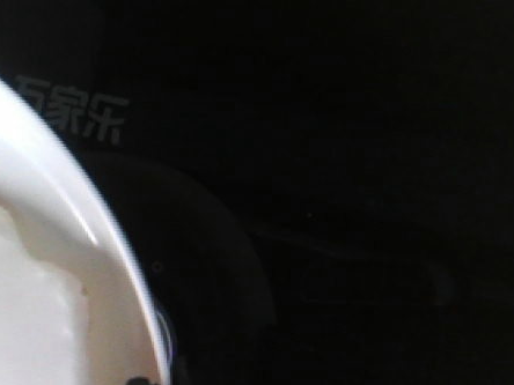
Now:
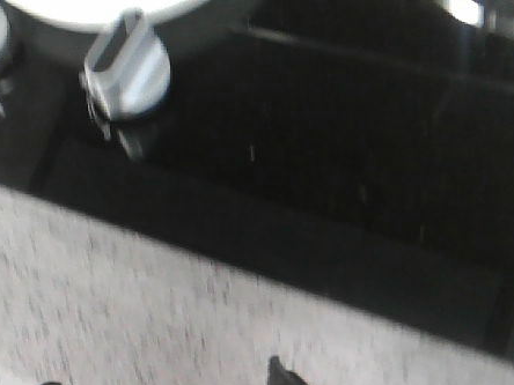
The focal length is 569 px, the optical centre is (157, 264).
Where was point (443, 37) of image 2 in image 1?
out of view
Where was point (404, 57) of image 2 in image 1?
out of view
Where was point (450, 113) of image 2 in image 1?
out of view
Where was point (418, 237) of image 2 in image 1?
out of view
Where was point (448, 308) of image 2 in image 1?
out of view
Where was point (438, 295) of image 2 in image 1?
out of view
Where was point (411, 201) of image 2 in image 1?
out of view
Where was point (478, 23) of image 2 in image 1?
out of view
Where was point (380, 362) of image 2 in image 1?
out of view
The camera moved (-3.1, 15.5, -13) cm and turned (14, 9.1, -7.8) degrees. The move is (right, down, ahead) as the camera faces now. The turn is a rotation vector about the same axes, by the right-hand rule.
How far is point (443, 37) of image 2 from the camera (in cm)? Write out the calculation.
In image 1: out of view, so can't triangulate
Depth ≈ 27.4 cm
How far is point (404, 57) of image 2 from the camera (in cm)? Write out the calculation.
In image 1: out of view, so can't triangulate
Depth ≈ 27.5 cm
